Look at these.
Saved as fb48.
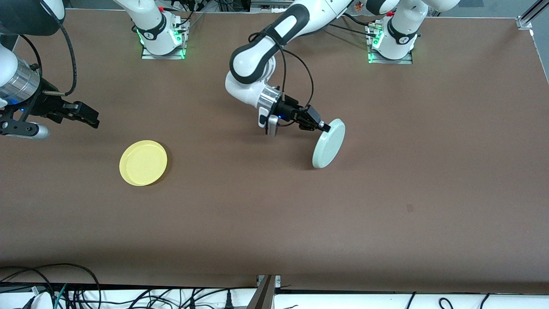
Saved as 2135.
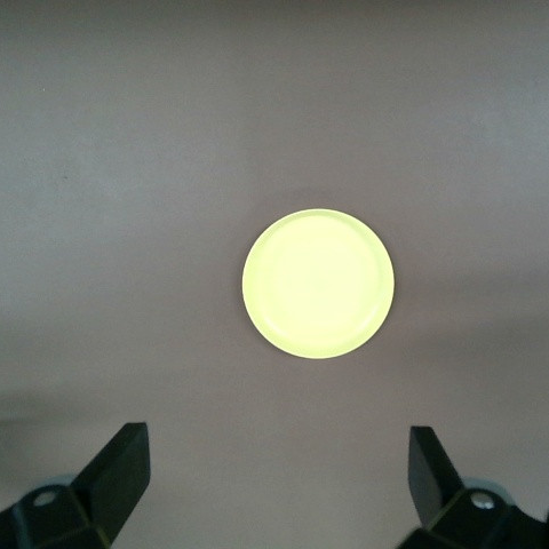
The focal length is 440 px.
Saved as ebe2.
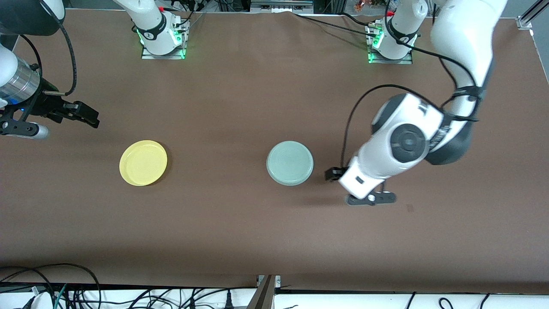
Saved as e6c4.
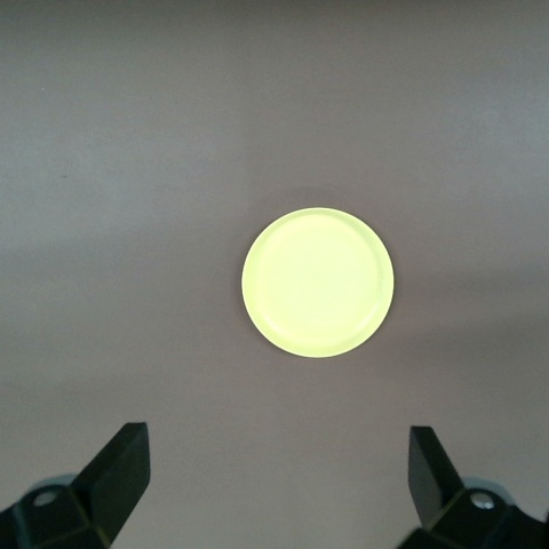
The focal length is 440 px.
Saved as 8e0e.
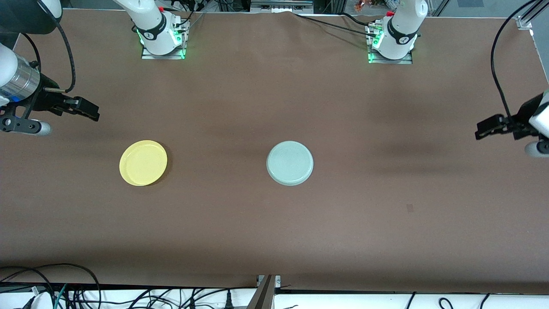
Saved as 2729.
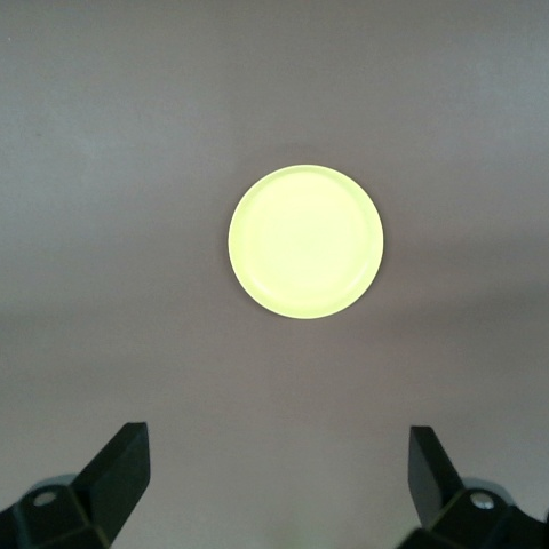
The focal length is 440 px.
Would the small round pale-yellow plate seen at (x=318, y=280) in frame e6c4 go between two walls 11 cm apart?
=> Nope
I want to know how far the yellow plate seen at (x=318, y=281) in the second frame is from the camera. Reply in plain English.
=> Around 54.8 cm.
